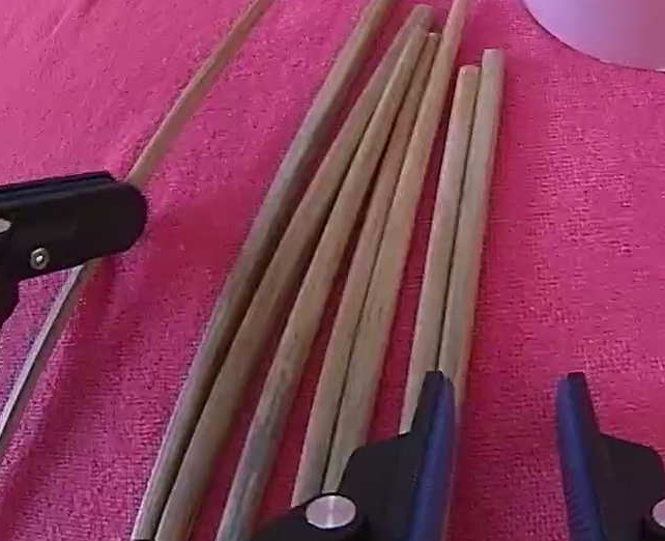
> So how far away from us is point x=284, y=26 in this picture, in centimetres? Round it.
19 centimeters.
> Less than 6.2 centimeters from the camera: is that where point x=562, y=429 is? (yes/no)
No.
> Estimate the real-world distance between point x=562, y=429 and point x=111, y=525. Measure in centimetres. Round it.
11 centimeters.
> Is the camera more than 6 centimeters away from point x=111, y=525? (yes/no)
Yes.
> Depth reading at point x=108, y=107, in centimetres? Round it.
20 centimeters.
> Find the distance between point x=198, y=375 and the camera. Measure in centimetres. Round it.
15 centimeters.
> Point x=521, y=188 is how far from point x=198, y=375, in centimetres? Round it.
9 centimeters.
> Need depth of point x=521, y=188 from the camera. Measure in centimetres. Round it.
14 centimeters.
